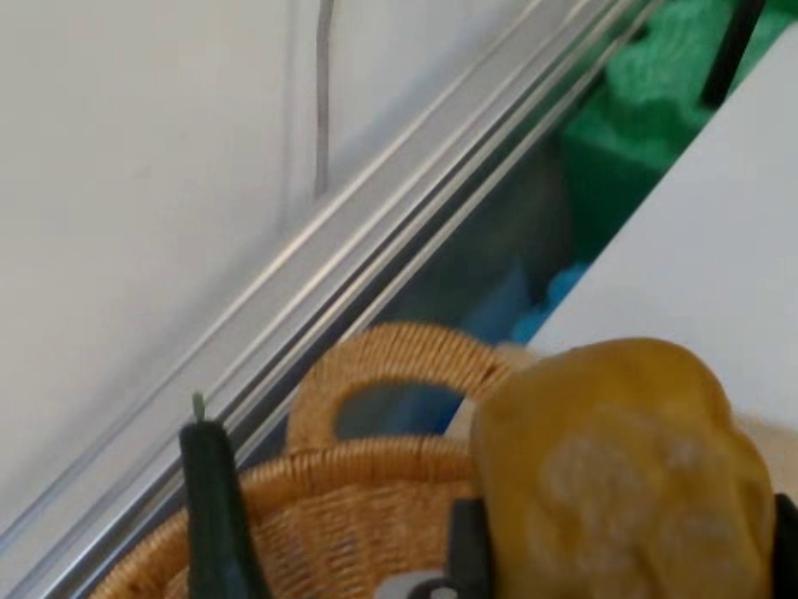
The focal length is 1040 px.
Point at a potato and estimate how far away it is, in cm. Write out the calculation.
Location: (626, 525)
Opposite edges: (491, 540), (774, 517)
Size in pixels = sqrt((774 - 491)^2 + (540 - 517)^2) = 284 px
Real size: about 4.4 cm
Depth = focal length * real size / size in pixels = 1040 * 4.4 / 284 = 16.1 cm
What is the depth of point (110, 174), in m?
0.529
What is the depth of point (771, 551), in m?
0.162
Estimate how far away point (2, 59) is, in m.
0.455
